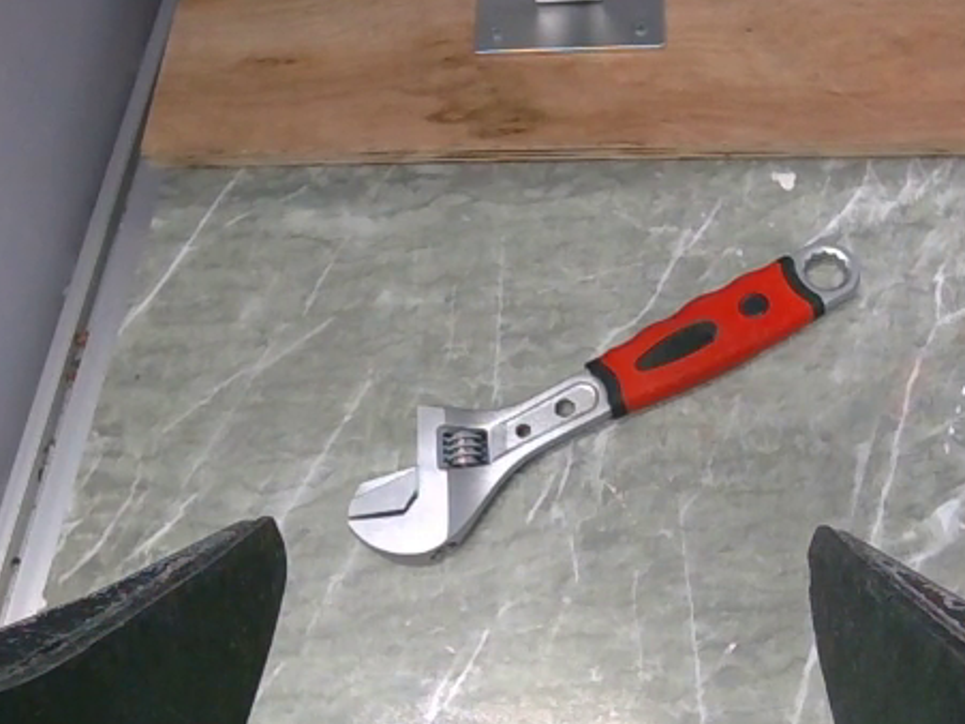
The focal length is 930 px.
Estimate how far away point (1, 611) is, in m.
0.426
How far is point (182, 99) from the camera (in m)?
0.487
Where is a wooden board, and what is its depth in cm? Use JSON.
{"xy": [831, 54], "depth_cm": 47.0}
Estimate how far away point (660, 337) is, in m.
0.414
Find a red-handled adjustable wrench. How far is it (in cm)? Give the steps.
Position in the image: (414, 510)
Endpoints: (354, 528), (791, 255)
Span in pixels = sqrt((791 - 354)^2 + (528 - 255)^2) = 515 px
Real span: about 23.1 cm
Distance from the camera = focal length * real span / span in pixels = 930 * 23.1 / 515 = 41.7 cm
